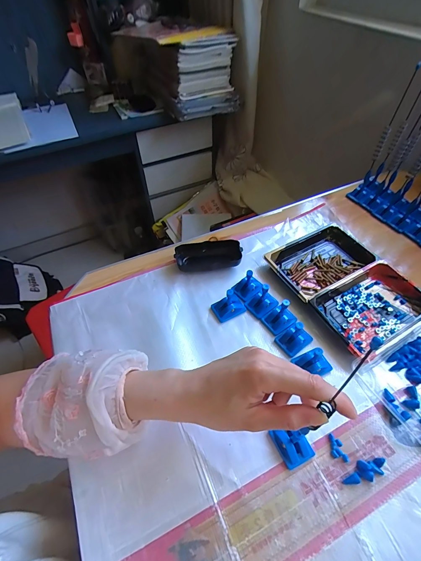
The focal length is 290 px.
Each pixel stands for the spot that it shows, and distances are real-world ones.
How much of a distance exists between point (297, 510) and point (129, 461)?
179 mm

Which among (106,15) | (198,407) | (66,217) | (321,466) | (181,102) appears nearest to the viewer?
(198,407)

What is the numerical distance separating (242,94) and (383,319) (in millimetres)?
996

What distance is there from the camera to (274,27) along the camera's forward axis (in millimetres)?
1022

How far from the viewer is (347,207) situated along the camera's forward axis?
0.61m

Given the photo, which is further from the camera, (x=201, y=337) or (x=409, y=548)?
(x=201, y=337)

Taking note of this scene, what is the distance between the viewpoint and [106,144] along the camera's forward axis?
1.00 m

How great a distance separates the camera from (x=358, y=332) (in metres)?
0.41

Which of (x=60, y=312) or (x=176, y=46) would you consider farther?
(x=176, y=46)

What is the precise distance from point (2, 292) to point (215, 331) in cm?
124.7

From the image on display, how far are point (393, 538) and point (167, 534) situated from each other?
214 millimetres

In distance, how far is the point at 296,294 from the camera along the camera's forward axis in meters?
0.43

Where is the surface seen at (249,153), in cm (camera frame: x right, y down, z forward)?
(15.9, -52.2, 117.9)

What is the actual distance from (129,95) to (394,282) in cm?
111.0

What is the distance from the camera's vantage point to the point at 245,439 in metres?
0.33

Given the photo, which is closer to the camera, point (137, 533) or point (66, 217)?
point (137, 533)

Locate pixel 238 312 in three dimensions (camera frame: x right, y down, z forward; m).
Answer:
(0.042, 0.047, 0.430)

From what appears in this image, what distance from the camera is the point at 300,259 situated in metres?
0.50

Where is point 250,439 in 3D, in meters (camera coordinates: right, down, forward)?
(0.046, 0.181, 0.328)

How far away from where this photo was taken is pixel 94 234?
1.61m

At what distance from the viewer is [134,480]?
11.87 inches

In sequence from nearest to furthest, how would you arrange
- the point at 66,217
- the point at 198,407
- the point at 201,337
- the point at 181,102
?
the point at 198,407 < the point at 201,337 < the point at 181,102 < the point at 66,217

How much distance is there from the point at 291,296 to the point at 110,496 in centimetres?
33.2
